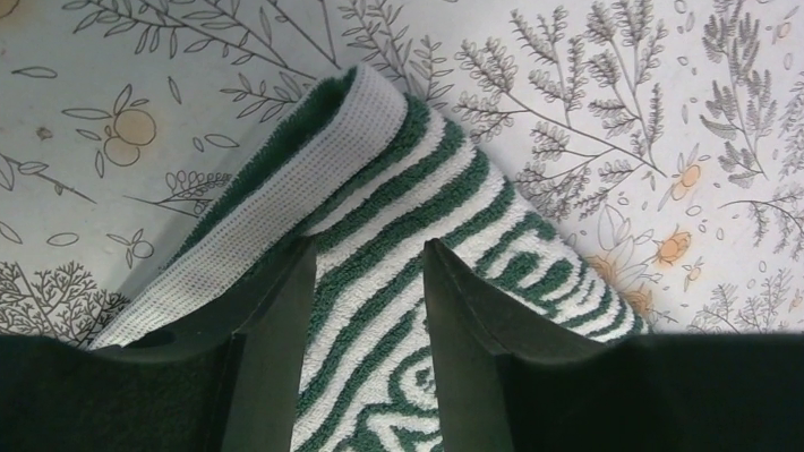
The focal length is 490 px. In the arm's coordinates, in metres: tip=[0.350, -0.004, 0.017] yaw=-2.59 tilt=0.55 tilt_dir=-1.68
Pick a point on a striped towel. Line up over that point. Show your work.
Striped towel: at (369, 177)
Going straight down, the gripper lands at: (361, 238)
Error right in the picture ≈ 0.001 m
Error up in the picture ≈ 0.023 m
Picture right, in the arm's axes = (cos(yaw), sin(yaw)) = (cos(-2.59), sin(-2.59)) = (-0.852, -0.524)
Picture up, in the arm's axes = (-sin(yaw), cos(yaw)) = (0.524, -0.852)
Move = error right × picture right + error up × picture up = 0.001 × (-0.852, -0.524) + 0.023 × (0.524, -0.852) = (0.011, -0.020) m
New position = tip + move = (0.350, -0.004) + (0.011, -0.020) = (0.361, -0.024) m
Length of the move = √(0.011² + (-0.020)²) = 0.023 m
Lined up already (within 0.02 m)? 0.023 ≥ 0.02, so no
